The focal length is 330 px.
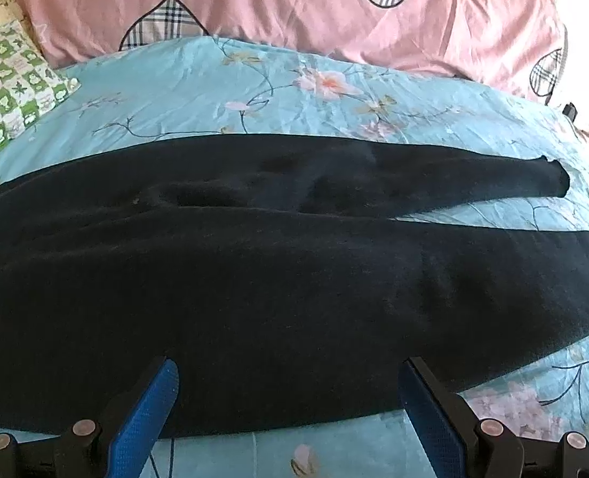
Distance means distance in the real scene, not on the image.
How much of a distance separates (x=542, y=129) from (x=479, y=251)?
1.737 ft

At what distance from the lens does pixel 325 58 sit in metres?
0.55

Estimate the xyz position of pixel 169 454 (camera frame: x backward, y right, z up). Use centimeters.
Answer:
(-12.4, -6.0, -10.3)

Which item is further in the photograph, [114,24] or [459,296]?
[114,24]

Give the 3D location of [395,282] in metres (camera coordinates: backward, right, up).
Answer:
(-0.198, 0.063, -0.026)

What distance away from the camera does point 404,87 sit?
1.698ft

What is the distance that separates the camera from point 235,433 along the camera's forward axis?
0.14 meters

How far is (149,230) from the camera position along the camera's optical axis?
205 mm

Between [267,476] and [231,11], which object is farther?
[231,11]

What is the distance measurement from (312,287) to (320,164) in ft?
0.48

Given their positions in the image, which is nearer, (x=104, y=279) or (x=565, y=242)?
(x=104, y=279)

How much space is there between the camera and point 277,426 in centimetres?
14.0

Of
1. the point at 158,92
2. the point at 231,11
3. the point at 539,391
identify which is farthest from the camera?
the point at 231,11

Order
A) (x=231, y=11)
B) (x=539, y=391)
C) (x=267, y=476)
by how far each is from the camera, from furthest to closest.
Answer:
(x=231, y=11)
(x=539, y=391)
(x=267, y=476)

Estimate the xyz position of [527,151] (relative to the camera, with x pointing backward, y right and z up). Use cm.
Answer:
(-40.7, 36.4, 14.8)

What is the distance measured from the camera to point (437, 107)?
0.47m

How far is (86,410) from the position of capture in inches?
4.91

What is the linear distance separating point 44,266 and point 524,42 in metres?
0.98

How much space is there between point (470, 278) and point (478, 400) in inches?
3.35

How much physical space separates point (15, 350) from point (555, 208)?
518 mm

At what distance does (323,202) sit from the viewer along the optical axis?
0.862 ft

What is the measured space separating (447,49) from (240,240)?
0.64 metres

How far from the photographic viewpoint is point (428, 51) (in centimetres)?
55.6
